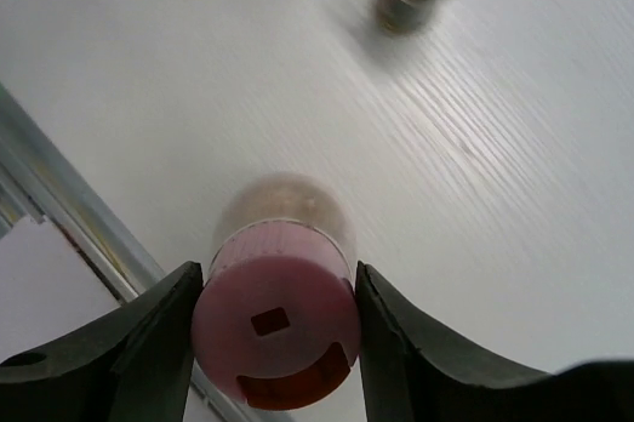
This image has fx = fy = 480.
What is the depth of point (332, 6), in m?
0.295
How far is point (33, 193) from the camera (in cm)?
33.7
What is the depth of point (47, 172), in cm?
33.3
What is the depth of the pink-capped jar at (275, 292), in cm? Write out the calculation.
Actual size: about 4.0 cm
Edges: (201, 292), (353, 292)
Apparent size = 353 - 201 = 152 px
Distance = focal length * actual size / apparent size = 480 * 4.0 / 152 = 12.6 cm
